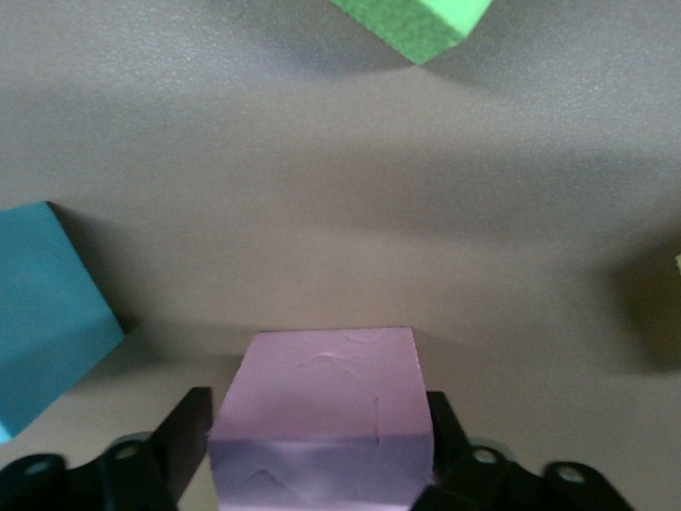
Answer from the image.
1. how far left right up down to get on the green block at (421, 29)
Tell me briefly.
Correction is 28 mm right and 121 mm up.
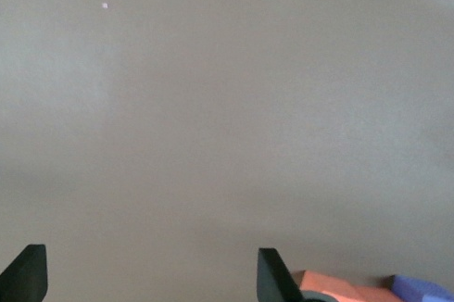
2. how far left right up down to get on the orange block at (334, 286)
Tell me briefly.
Correction is 223 mm right and 174 mm down.
